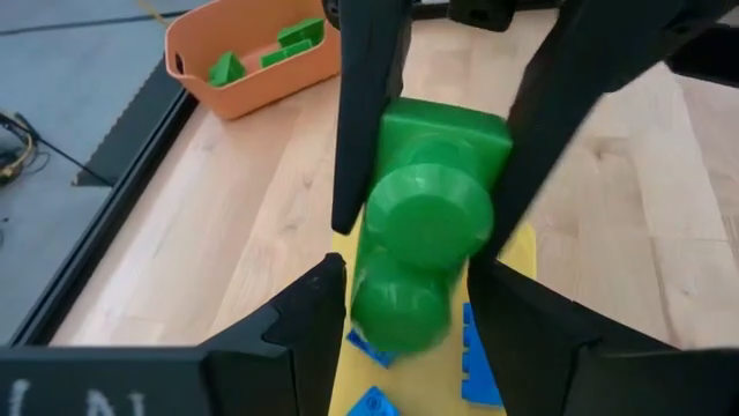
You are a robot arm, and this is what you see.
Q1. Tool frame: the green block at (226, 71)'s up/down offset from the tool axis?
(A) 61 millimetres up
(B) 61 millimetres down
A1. (A) 61 millimetres up

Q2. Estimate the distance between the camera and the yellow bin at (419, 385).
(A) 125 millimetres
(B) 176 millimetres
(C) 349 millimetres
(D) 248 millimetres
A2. (D) 248 millimetres

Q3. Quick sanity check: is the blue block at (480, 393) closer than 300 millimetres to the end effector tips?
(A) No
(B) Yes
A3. (B) Yes

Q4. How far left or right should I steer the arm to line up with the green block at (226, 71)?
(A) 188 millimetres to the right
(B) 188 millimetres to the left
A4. (B) 188 millimetres to the left

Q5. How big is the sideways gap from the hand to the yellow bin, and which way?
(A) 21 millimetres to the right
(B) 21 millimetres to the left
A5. (A) 21 millimetres to the right

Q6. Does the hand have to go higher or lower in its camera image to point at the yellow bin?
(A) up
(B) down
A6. (B) down

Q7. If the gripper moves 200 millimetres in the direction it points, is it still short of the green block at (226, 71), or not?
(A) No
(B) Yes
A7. (B) Yes

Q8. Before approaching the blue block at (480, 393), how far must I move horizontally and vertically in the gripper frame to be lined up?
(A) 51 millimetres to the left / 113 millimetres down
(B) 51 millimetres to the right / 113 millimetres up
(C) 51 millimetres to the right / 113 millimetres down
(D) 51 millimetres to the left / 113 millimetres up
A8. (C) 51 millimetres to the right / 113 millimetres down

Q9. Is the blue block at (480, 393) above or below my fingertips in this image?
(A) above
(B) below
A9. (B) below

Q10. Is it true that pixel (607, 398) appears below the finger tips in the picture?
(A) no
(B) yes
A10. (B) yes

